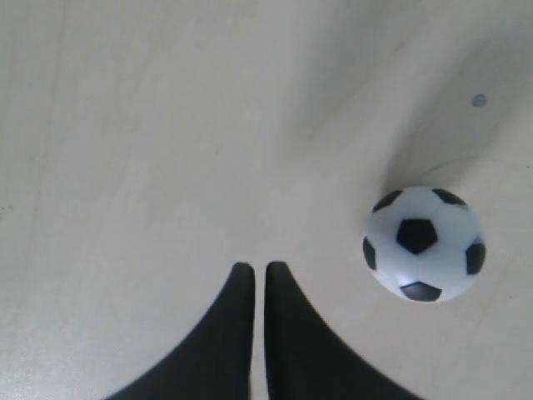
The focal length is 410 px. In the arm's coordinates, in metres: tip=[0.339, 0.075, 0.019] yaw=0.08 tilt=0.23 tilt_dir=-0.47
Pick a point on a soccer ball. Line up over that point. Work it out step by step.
Soccer ball: at (425, 250)
Where the gripper would land: (249, 244)
Offset right in the picture ≈ 0.042 m
Offset up in the picture ≈ 0.018 m
Picture right, in the arm's axes = (cos(yaw), sin(yaw)) = (cos(0.08), sin(0.08)) = (0.997, 0.080)
Picture up, in the arm's axes = (-sin(yaw), cos(yaw)) = (-0.080, 0.997)
Move = offset right × picture right + offset up × picture up = 0.042 × (0.997, 0.080) + 0.018 × (-0.080, 0.997) = (0.040, 0.021) m
Goal = tip + move = (0.339, 0.075) + (0.040, 0.021) = (0.379, 0.096) m
Distance to move = √(0.040² + 0.021²) = 0.045 m
Lined up before the move (within 0.02 m)? 0.045 ≥ 0.02, so no
